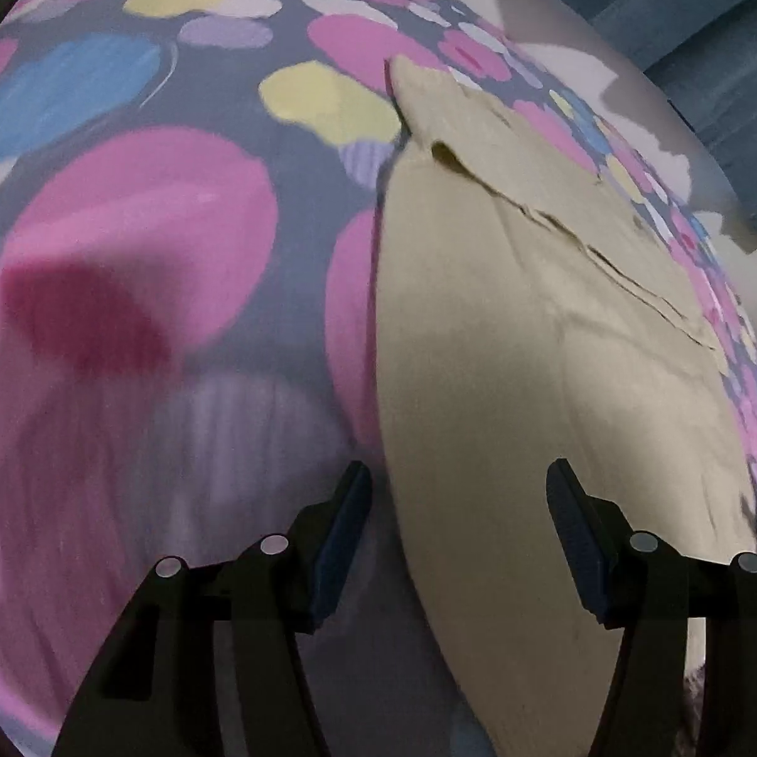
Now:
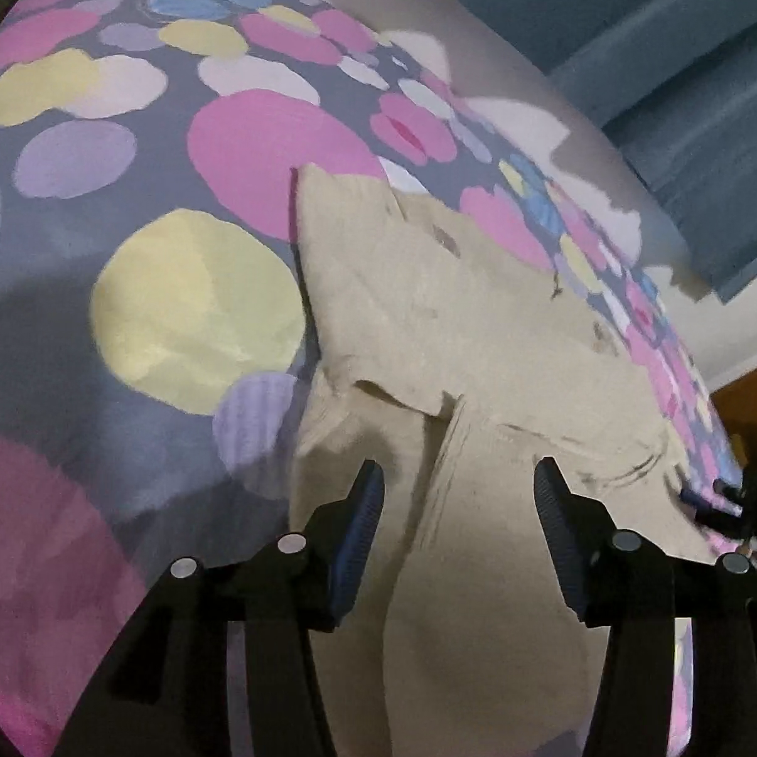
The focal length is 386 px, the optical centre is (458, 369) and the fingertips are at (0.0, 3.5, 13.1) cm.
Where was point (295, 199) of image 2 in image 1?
[389, 75]
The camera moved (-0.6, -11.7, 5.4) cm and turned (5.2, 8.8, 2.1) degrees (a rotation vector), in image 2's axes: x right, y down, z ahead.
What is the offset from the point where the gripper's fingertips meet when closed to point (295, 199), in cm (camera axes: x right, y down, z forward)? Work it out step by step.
Match in image 1: (389, 75)
Lens distortion: too large to triangulate
Depth by eye ≈ 19.5 cm
Right of the camera ≈ -9.5 cm
Down from the camera ≈ -9.9 cm
From the fingertips = (right, down, depth) − fingertips = (-9.5, -9.9, 19.5) − (0.0, 3.5, 13.1) = (-9.5, -13.4, 6.4) cm
Between the fingers? no
